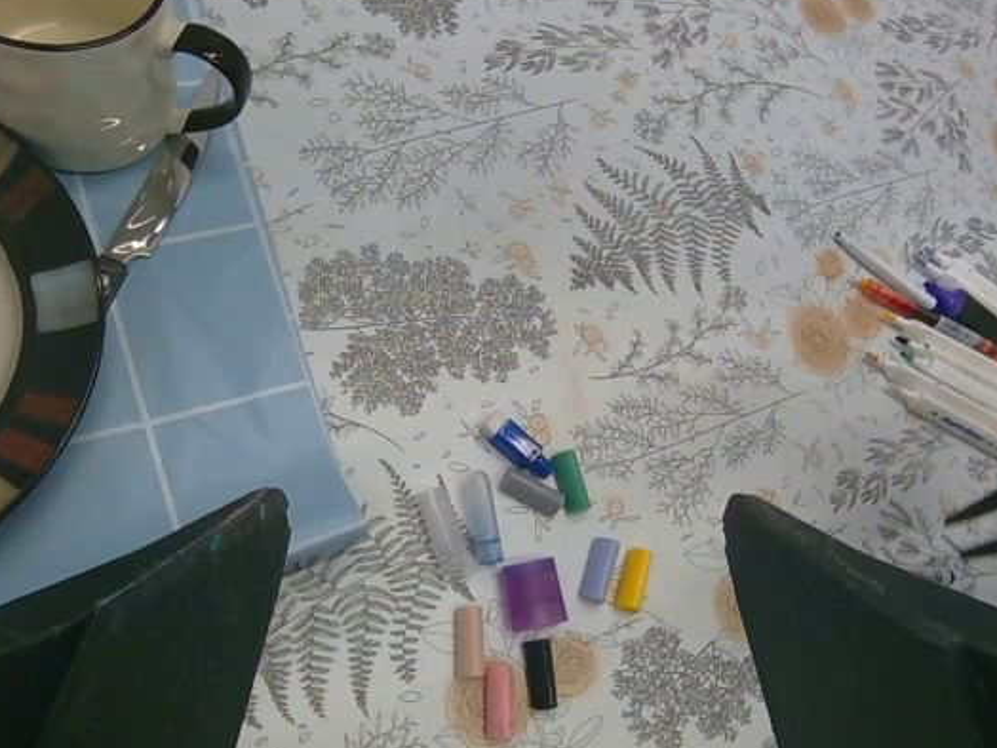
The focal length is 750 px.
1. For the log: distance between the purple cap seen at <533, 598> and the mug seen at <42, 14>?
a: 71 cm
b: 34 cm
b: 34 cm
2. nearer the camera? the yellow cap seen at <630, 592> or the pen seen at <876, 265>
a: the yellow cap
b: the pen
a: the yellow cap
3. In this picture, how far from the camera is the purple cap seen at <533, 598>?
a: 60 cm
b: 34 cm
b: 34 cm
